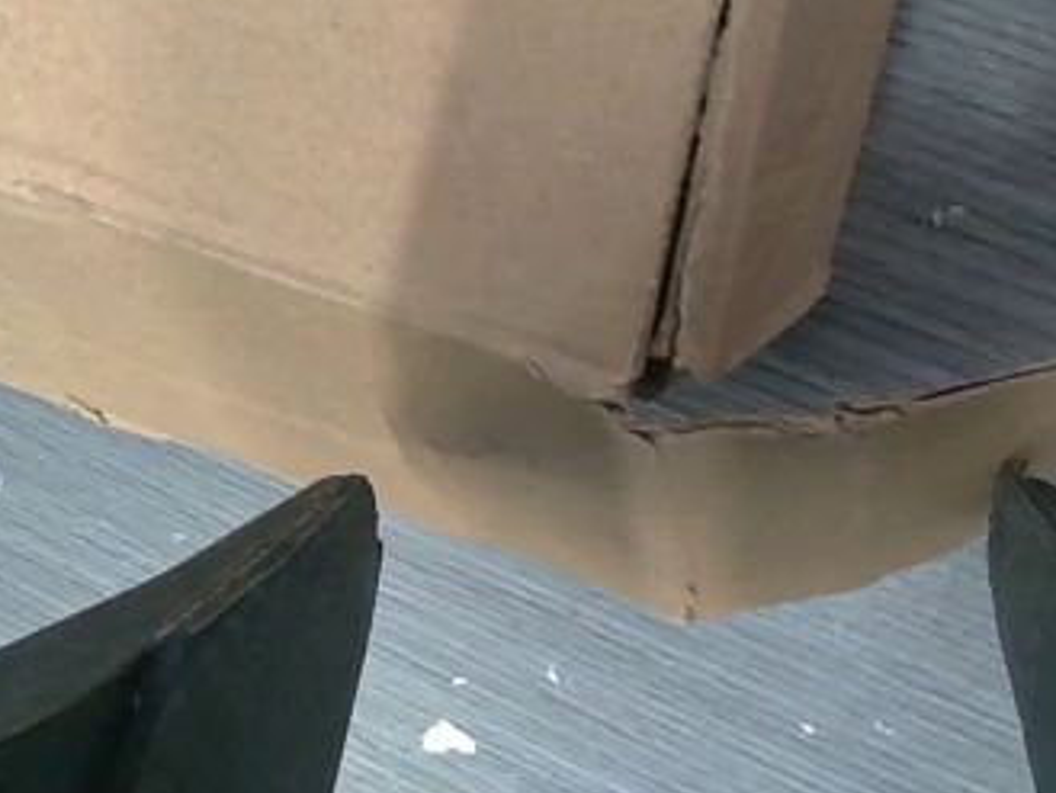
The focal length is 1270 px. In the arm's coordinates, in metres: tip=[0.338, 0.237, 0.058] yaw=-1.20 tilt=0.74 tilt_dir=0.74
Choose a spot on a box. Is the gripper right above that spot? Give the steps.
Box: pixel (290, 17)
Going straight down, the gripper lands at: (670, 496)
Error right in the picture ≈ -0.032 m
Error up in the picture ≈ 0.054 m
Picture right, in the arm's axes = (cos(yaw), sin(yaw)) = (cos(-1.20), sin(-1.20)) = (0.362, -0.932)
Picture up, in the arm's axes = (-sin(yaw), cos(yaw)) = (0.932, 0.362)
Move = error right × picture right + error up × picture up = -0.032 × (0.362, -0.932) + 0.054 × (0.932, 0.362) = (0.039, 0.049) m
New position = tip + move = (0.338, 0.237) + (0.039, 0.049) = (0.377, 0.286) m
Distance to move = √(0.039² + 0.049²) = 0.063 m
Lined up (within 0.02 m)? 0.063 ≥ 0.02, so no
